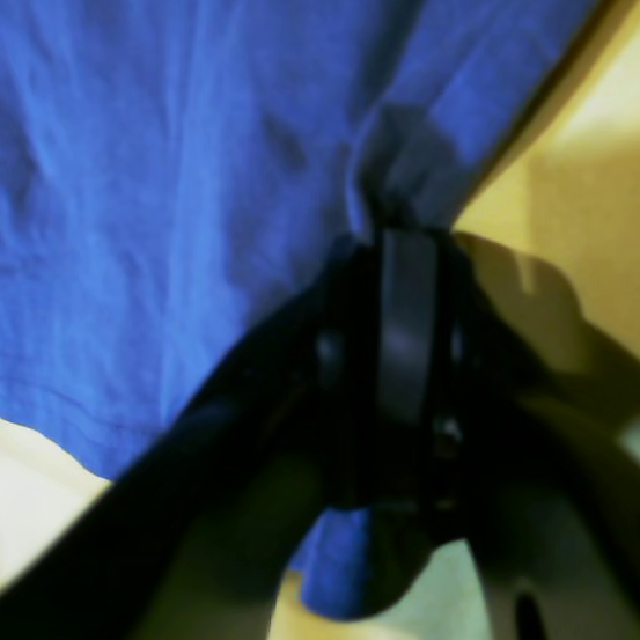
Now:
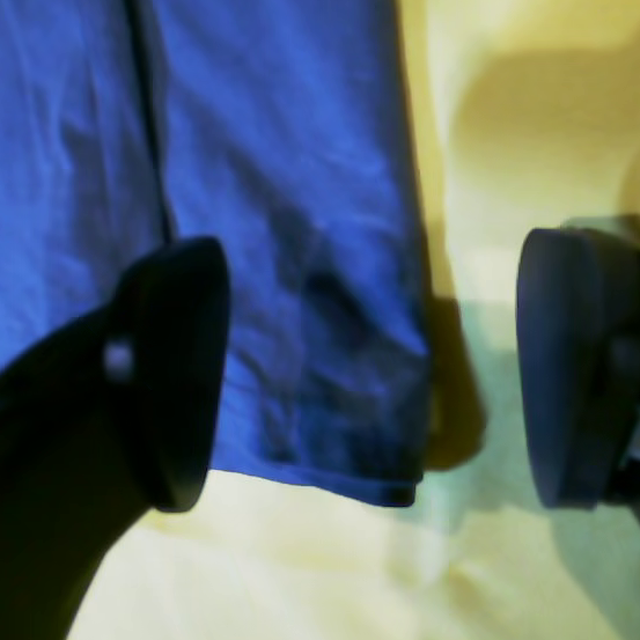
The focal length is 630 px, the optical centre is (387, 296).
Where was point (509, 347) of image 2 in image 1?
hidden
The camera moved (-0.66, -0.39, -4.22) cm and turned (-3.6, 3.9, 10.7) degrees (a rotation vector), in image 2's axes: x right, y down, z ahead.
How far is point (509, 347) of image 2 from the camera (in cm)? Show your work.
Match in image 1: hidden, so can't triangulate
Depth by eye: about 15.3 cm
